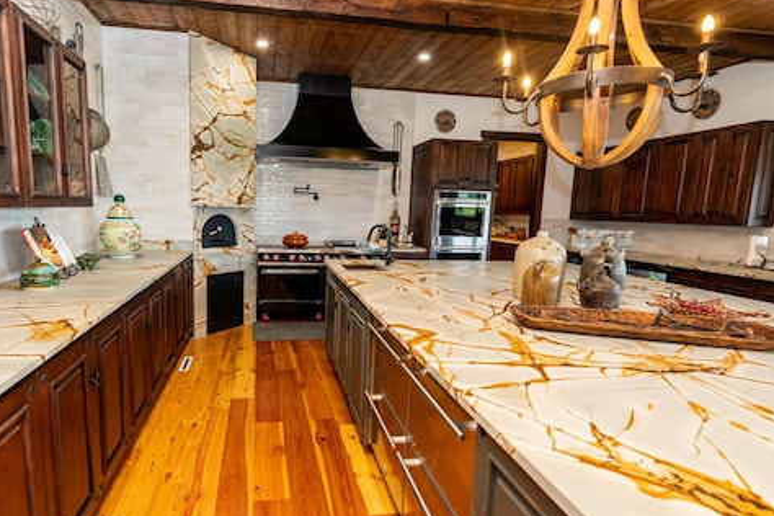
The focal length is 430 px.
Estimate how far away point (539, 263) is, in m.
1.80
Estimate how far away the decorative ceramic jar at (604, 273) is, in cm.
174.4
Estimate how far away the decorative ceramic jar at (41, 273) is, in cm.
203.7
